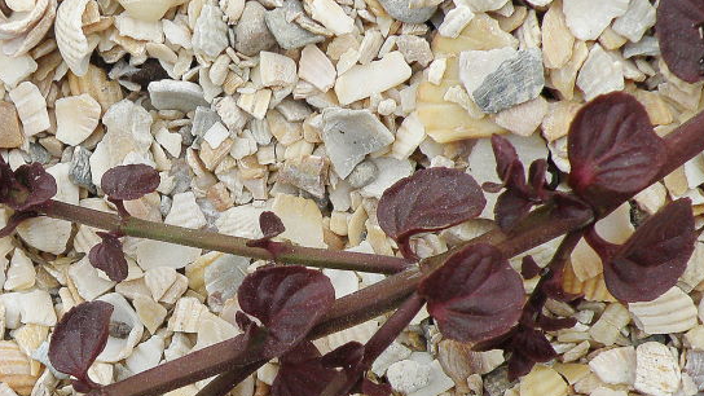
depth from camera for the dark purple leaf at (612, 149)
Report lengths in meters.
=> approximately 0.134 m
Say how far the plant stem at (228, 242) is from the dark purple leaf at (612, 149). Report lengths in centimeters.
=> approximately 4.2 cm
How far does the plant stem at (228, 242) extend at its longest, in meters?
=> approximately 0.041 m
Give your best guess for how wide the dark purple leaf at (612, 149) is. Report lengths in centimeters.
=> approximately 0.9 cm
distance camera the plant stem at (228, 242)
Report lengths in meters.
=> approximately 0.150 m
